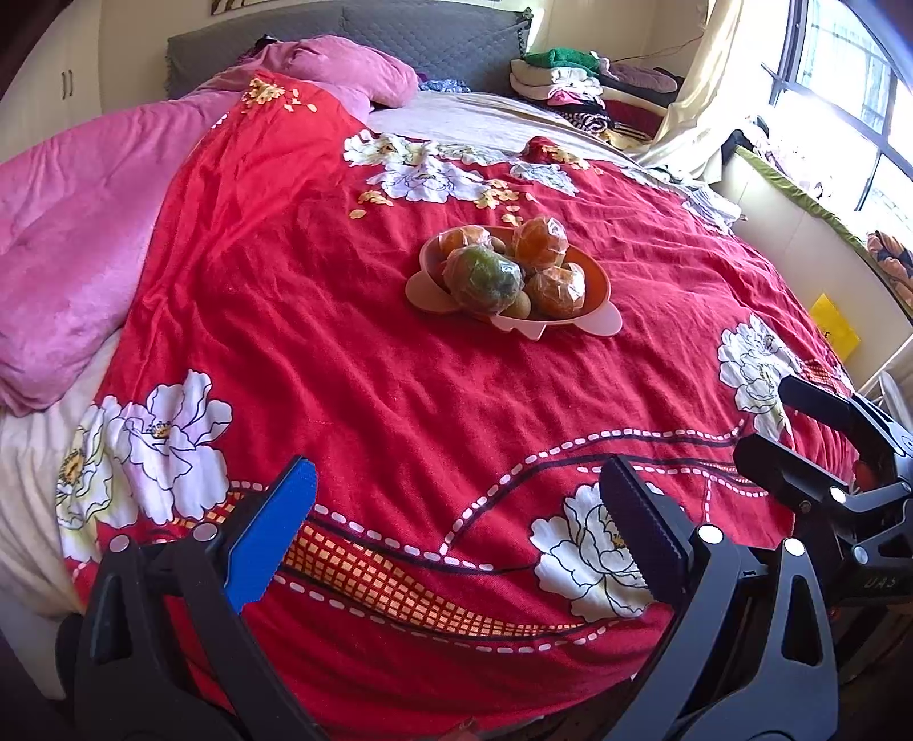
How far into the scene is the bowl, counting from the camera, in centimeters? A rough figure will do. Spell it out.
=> twenty-four centimetres
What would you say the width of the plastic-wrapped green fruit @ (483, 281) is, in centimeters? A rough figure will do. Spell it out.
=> five centimetres
